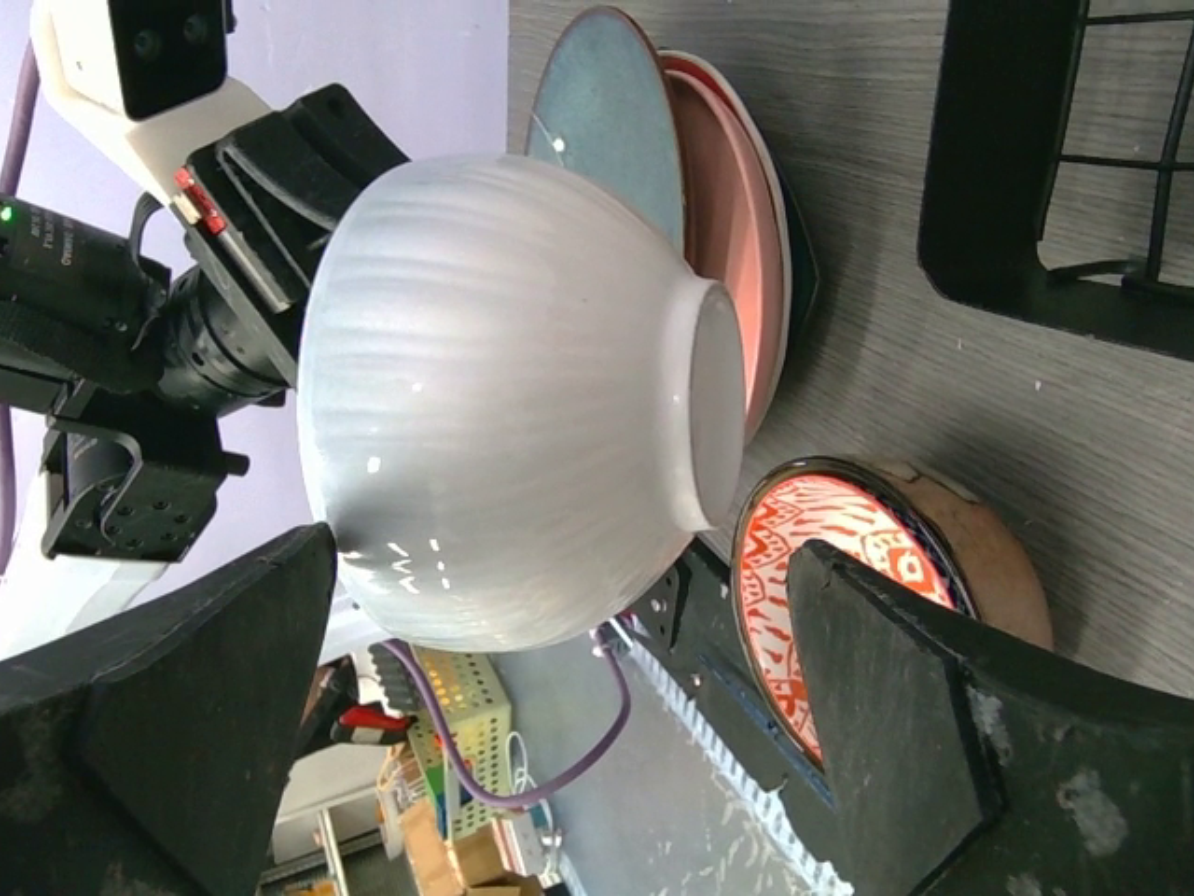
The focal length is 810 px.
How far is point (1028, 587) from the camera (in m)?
0.26
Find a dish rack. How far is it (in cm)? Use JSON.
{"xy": [1015, 38], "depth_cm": 21.5}
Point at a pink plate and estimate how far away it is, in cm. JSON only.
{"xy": [730, 243], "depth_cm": 33.8}
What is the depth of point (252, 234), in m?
0.24
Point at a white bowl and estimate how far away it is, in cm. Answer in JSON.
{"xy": [521, 364], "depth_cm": 14.1}
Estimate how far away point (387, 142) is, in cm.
26.0
